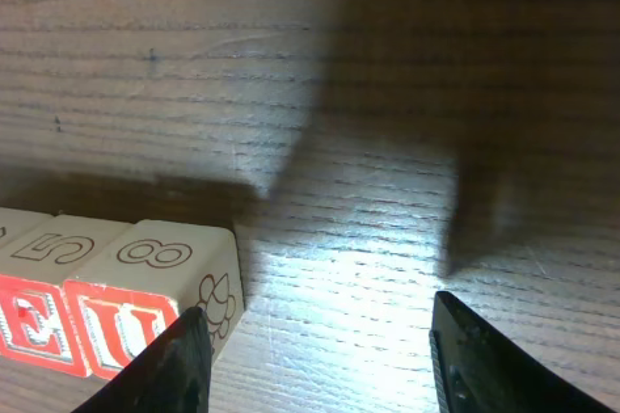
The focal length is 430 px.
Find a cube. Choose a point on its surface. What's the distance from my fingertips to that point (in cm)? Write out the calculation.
Where the fingertips would meet: at (307, 336), depth: about 9.5 cm
Cube: at (16, 278), depth: about 10.2 cm
Ahead = object depth - fingertip depth = 10.2 - 9.5 = 0.7 cm
Right of the fingertips: about -7.0 cm
Down from the fingertips: about -1.1 cm
Total distance = sqrt(ahead^2 + right^2 + down^2) = sqrt(0.7^2 + (-7.0)^2 + (-1.1)^2) = 7.1 cm
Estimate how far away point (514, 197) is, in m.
0.092
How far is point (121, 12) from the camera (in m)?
0.100
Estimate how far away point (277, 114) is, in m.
0.099
